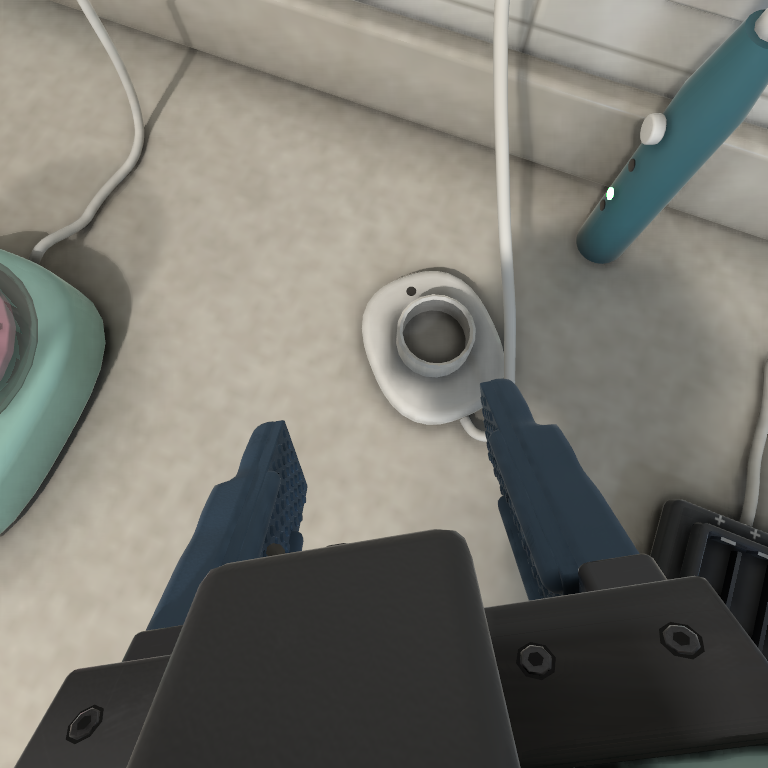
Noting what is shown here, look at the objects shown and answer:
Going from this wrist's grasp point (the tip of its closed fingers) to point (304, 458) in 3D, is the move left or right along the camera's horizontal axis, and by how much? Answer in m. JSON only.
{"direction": "left", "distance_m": 0.046}

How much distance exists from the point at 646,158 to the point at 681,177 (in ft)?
0.059

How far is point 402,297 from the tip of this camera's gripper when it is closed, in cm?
14.0

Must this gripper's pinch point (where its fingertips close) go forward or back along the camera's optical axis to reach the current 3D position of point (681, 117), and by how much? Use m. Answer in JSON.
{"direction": "forward", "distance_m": 0.039}

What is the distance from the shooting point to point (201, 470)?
27.0 centimetres

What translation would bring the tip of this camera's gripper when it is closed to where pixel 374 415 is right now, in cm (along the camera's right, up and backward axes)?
(-0.7, -0.1, -12.0)

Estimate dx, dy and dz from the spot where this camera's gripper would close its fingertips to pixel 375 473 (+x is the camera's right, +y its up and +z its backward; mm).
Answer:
(-6, -33, -112)

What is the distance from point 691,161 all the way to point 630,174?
29 mm

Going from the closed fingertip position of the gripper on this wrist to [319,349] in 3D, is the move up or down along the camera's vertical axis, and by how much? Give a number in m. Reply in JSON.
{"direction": "up", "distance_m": 0.038}

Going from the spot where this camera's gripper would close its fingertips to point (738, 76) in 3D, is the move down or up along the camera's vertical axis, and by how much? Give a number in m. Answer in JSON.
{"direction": "up", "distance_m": 0.128}

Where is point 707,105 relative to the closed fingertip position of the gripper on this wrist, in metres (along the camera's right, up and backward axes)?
(0.123, 0.125, -0.028)

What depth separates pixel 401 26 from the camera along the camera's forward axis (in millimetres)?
269

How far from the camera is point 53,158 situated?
321 millimetres

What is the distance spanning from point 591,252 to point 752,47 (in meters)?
0.130

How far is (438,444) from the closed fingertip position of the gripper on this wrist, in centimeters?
12.0

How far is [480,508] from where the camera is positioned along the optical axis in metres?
0.264

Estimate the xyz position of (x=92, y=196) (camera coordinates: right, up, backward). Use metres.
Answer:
(-0.190, 0.122, -0.313)

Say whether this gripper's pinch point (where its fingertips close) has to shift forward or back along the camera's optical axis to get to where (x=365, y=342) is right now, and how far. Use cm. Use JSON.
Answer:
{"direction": "forward", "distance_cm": 11.8}

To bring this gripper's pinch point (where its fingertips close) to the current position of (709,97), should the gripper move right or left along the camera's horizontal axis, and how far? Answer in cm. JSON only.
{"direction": "right", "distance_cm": 12.3}

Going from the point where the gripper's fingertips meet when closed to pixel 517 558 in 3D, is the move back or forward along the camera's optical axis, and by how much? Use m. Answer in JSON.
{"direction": "back", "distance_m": 0.041}
